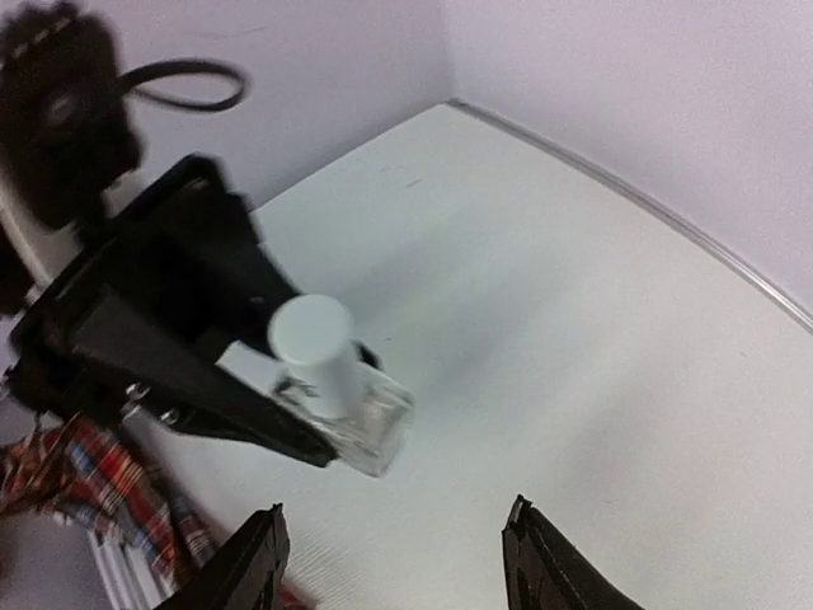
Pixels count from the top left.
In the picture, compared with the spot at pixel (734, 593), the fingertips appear higher.
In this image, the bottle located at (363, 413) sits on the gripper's left.
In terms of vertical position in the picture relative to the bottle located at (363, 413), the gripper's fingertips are further down.
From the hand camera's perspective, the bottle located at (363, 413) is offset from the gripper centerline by 10 millimetres up.
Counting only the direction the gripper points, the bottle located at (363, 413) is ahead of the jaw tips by 29 millimetres.
